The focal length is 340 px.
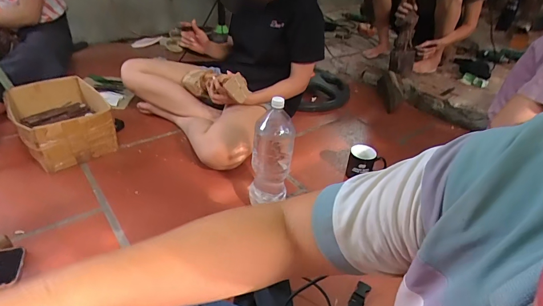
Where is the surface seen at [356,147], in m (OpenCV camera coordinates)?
(0.267, -0.019, 1.059)

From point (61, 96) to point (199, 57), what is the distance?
792 mm

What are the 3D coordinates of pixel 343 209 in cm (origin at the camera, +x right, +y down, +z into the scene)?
(6.1, 4.8, 28.8)

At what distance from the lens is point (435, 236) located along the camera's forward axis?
23.1 cm

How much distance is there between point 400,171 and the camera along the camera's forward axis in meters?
0.277

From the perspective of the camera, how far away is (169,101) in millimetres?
1243

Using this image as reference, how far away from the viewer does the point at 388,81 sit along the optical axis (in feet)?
5.241

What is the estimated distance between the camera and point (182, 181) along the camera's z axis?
1004 millimetres

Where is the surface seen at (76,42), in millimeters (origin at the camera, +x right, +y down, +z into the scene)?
(-1081, -613, 1876)

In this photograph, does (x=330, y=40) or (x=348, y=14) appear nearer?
(x=330, y=40)

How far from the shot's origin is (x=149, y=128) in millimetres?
1301

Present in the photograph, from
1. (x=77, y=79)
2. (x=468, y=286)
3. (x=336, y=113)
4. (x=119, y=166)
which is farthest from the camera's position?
(x=336, y=113)

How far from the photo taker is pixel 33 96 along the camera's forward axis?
115.3 centimetres

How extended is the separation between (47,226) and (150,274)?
75.6 cm

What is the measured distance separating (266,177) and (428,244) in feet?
2.095

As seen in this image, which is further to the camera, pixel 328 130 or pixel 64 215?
pixel 328 130

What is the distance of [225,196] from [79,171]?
459mm

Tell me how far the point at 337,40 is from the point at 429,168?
191.8cm

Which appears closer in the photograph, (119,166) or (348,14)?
(119,166)

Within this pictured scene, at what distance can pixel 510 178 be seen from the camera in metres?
0.205

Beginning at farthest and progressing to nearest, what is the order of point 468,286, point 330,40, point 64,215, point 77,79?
point 330,40
point 77,79
point 64,215
point 468,286

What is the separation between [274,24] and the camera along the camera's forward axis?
1.184 metres

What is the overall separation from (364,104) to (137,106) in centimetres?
95.4
